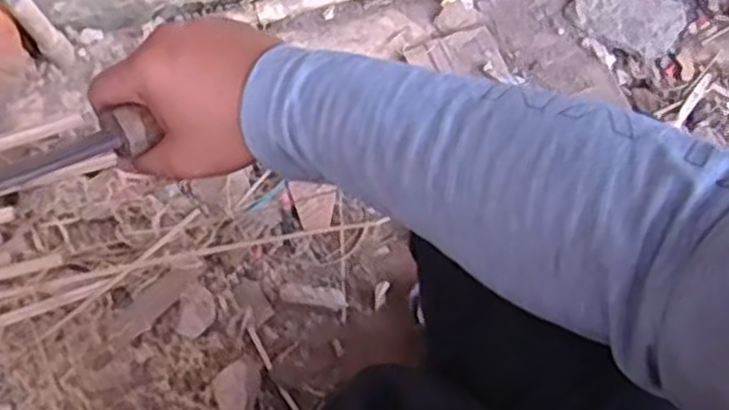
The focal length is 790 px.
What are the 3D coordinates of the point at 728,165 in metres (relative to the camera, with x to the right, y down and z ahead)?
(0.160, -0.017, 0.337)

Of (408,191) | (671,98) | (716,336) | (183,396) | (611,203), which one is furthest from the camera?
(671,98)

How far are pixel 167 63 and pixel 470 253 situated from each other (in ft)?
0.62

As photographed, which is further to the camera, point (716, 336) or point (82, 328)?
point (82, 328)

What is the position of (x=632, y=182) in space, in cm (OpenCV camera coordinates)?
(12.0, -1.0, 34.5)

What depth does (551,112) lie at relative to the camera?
1.214 feet

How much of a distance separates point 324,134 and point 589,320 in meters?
0.16

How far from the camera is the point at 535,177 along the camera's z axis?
1.176 ft

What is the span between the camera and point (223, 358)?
2.753 ft

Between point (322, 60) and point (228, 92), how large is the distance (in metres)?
0.05

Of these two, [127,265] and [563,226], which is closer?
[563,226]

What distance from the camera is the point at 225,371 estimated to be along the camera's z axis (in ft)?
2.72

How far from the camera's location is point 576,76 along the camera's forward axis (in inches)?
36.07

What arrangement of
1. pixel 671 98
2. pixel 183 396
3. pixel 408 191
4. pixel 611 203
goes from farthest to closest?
pixel 671 98, pixel 183 396, pixel 408 191, pixel 611 203

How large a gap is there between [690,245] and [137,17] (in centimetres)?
77.5

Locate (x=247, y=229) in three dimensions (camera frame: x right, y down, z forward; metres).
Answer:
(-0.126, 0.025, 0.864)

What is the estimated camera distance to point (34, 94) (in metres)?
0.94

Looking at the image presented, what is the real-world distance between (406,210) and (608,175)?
0.10m

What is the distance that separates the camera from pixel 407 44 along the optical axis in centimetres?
93.0

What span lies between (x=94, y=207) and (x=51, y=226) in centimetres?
4.7

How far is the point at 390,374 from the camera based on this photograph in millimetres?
404

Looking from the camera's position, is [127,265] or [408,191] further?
[127,265]

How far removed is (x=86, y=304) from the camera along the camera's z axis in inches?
33.62
